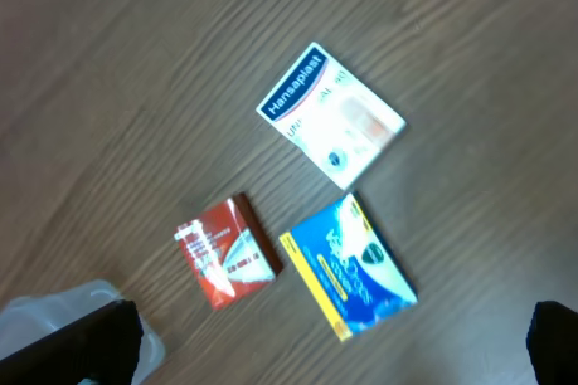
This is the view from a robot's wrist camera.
Query: How far away from the viewer does the red box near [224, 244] sit in millimeters? Leave out the unit.
Result: 384
Query: The red box, left or right of the fingertips, and how much in millimeters? Leave out the unit. Positive means right.
Result: -100
